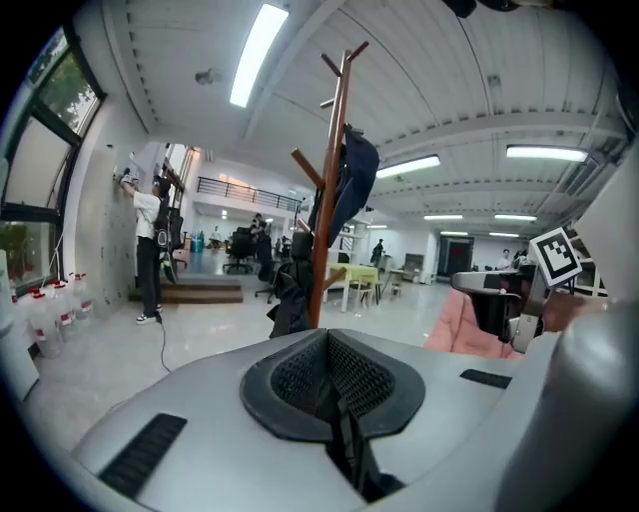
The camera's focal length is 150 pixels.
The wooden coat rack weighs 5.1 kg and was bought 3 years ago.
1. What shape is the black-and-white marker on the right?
The marker is square.
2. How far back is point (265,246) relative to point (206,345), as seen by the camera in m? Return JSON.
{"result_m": 1.46}
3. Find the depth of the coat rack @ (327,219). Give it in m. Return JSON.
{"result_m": 0.28}
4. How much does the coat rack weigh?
The coat rack weighs 5.1 kg.
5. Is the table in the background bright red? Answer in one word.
No
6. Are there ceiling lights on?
Yes, several ceiling lights are on.
